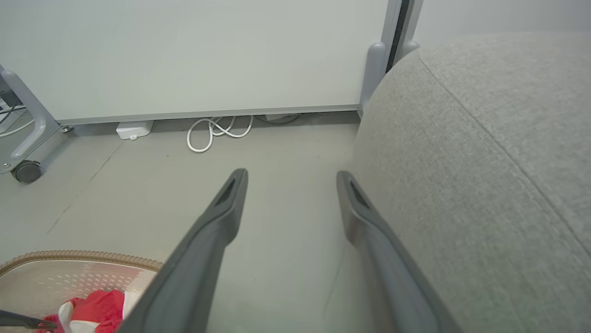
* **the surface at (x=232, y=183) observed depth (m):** 0.096
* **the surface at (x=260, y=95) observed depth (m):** 0.608
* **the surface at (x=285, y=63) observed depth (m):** 0.547
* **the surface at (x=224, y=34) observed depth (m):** 0.500
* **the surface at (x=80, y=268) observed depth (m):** 0.296
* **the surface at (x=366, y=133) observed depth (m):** 0.296
